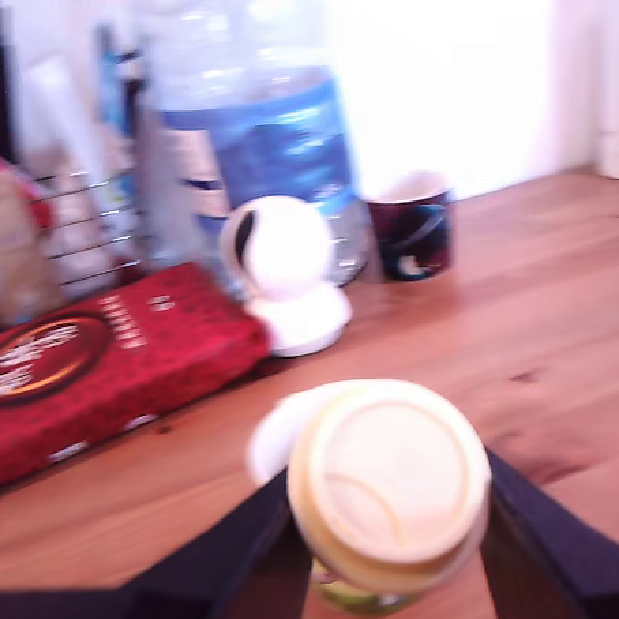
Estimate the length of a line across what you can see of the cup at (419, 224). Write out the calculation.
Real size ≈ 6.8 cm
Opposite edges: (376, 237), (450, 216)
Size in pixels = √((450 - 376)² + (237 - 216)²) = 77 px
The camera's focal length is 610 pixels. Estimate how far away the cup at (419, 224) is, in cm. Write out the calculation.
Depth = focal length · real size / size in pixels = 610 · 6.8 / 77 = 53.9 cm
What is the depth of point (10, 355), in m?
0.46
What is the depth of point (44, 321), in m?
0.50
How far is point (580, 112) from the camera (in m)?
0.72
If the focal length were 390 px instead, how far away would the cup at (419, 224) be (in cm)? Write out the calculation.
Depth = focal length · real size / size in pixels = 390 · 6.8 / 77 = 34.4 cm
